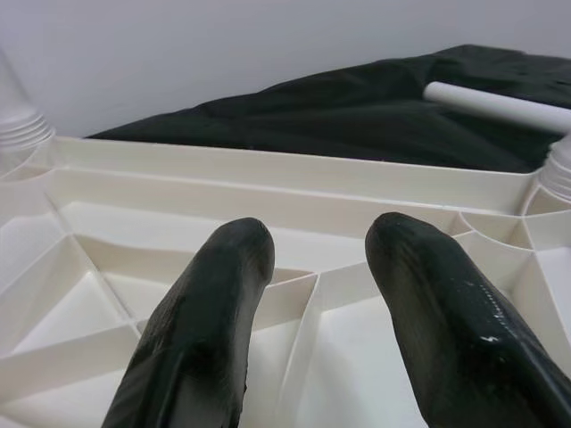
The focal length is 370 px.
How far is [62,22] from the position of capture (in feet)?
1.096

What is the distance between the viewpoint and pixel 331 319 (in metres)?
0.190

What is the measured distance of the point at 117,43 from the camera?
1.193 feet

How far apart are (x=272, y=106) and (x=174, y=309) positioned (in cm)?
43.7

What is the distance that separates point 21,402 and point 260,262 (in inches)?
6.43

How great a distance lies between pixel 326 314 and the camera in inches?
7.57

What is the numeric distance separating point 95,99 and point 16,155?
0.099 metres

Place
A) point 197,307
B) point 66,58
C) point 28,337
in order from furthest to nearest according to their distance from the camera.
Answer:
point 66,58, point 28,337, point 197,307

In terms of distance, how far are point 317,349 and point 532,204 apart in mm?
175

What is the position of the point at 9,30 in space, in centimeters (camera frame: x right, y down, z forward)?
(-24.8, -16.5, 31.7)

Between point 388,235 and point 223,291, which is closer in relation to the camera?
point 223,291

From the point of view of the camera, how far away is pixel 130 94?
0.389 metres

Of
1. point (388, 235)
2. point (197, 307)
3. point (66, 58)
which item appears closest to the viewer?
point (197, 307)

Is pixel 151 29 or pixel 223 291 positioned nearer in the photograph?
pixel 223 291

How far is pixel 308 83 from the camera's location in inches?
19.54

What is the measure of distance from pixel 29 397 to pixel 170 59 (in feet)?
1.134

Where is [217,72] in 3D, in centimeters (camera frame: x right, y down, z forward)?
(-8.3, -17.0, 42.7)

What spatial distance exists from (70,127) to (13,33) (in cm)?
8.9

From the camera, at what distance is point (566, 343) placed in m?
0.161

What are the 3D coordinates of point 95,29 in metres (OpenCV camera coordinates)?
(-0.190, -0.183, 0.350)

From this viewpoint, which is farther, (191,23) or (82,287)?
(191,23)

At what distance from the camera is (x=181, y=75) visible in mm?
408

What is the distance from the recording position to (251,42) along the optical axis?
43.2cm
